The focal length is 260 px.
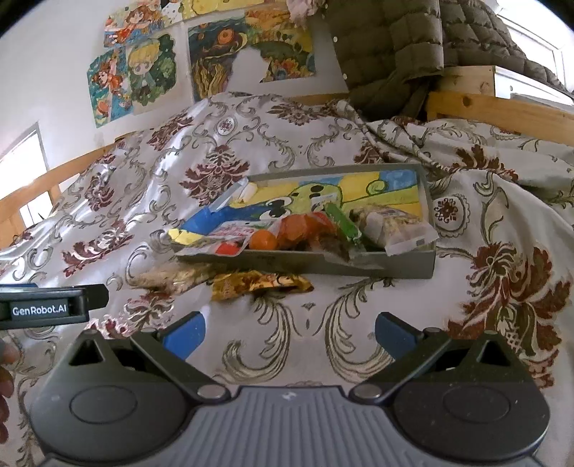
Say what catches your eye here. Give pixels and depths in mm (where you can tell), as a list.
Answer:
- grey tray [323, 264]
- gold wrapper [258, 282]: 278 mm
- clear cracker pack [391, 225]

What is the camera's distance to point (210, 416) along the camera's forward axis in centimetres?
4.6

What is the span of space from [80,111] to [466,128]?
1.58 metres

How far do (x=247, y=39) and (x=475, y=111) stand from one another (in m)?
0.95

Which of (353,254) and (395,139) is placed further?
(395,139)

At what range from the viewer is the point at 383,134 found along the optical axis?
563mm

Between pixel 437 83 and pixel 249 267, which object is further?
pixel 437 83

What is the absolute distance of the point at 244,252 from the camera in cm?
30.8

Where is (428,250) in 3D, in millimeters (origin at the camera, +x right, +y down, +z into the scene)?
(132, 2, 229)

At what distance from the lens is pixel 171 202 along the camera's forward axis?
539mm

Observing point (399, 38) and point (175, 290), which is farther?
point (399, 38)

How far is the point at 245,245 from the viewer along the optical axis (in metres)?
0.31

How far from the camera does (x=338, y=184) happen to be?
46.5cm

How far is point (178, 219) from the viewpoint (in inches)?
19.70

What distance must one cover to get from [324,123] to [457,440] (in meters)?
0.71

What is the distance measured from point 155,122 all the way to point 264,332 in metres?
1.17

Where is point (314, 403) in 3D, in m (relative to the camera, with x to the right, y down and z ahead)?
(0.005, 0.034, 0.052)

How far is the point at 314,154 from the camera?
58.2cm
